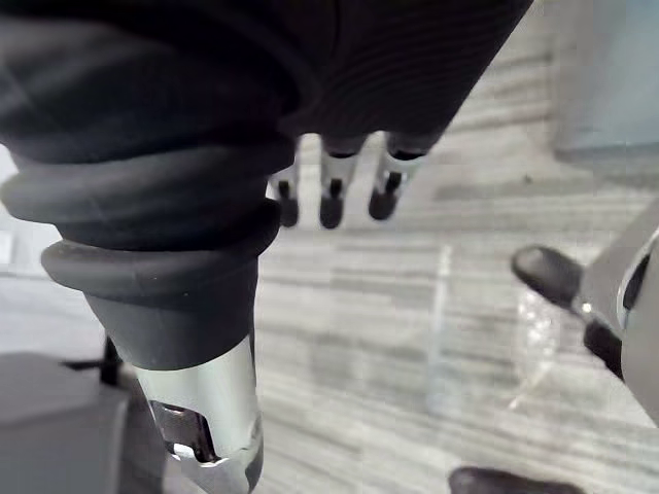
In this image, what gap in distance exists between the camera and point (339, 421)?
64.6 centimetres

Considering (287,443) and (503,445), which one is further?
(287,443)

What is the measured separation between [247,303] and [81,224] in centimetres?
3.5

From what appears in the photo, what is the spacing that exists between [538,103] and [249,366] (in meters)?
0.653

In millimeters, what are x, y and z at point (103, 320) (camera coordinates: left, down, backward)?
(44, 13, -63)

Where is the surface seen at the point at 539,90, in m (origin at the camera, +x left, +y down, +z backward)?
(-0.366, -0.284, -0.526)

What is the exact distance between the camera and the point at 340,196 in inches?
7.35

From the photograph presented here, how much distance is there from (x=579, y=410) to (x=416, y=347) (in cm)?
24.6

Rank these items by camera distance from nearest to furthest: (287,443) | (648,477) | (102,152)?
1. (102,152)
2. (648,477)
3. (287,443)

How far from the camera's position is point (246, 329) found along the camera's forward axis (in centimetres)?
7.5

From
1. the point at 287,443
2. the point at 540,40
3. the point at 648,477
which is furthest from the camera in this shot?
the point at 287,443

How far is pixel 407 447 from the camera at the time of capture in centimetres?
57.3

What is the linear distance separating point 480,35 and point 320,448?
746 mm

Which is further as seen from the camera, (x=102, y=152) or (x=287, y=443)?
(x=287, y=443)

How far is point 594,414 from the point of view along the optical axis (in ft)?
1.470

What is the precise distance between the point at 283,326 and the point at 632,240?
25.75 inches

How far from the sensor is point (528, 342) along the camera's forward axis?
1.632ft

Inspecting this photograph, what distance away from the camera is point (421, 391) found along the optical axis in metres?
0.570

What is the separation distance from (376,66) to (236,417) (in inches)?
3.52

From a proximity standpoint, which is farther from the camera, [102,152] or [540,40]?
[540,40]

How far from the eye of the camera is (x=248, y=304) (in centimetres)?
7.4

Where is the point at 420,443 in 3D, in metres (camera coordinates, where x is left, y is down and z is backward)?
(-0.177, 0.333, -0.562)

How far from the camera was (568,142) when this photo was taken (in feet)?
1.626
